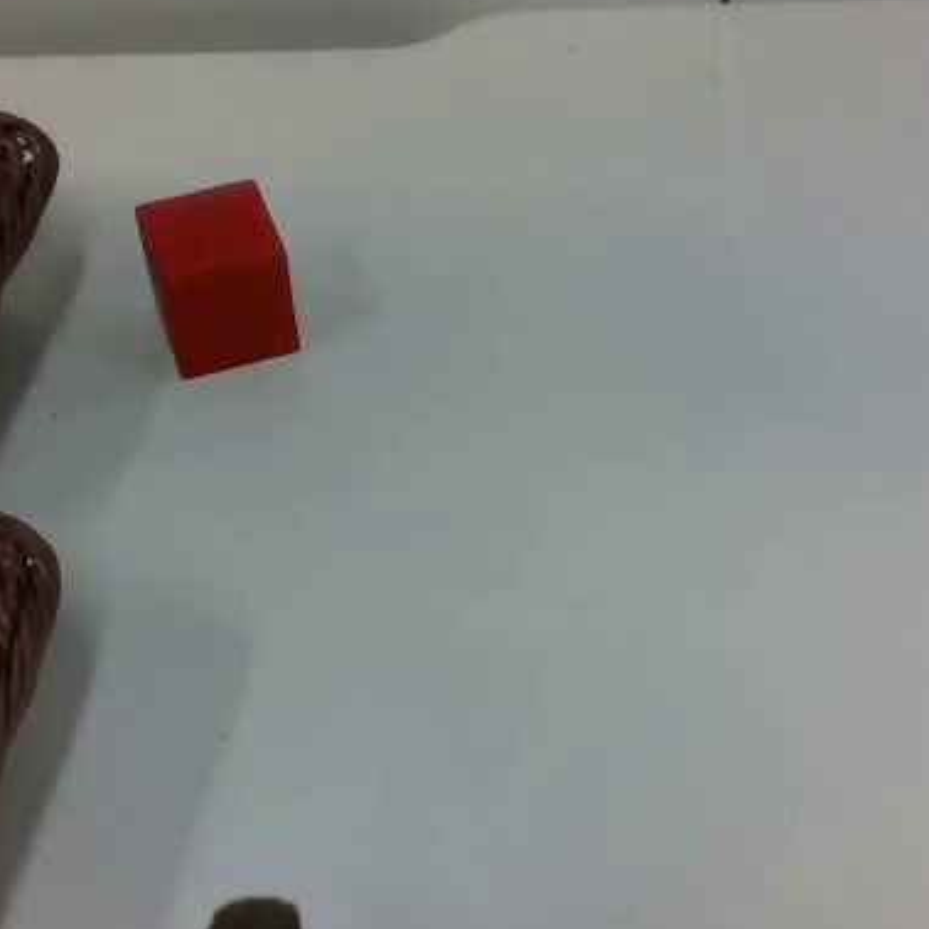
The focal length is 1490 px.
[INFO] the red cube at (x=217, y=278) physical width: 5.0cm
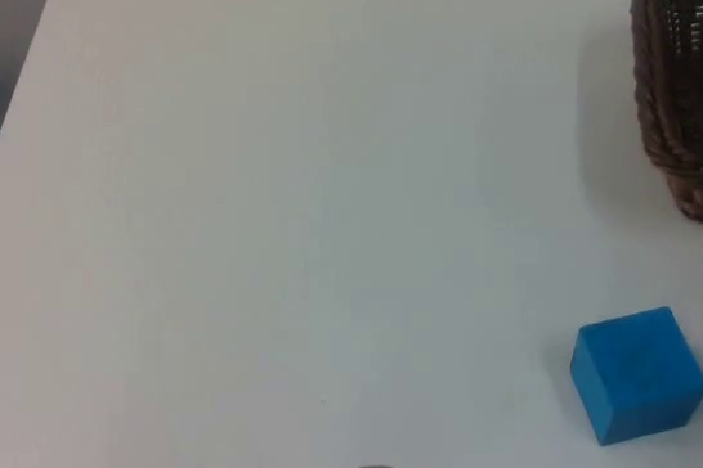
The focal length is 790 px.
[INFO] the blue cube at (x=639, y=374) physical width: 6.6cm
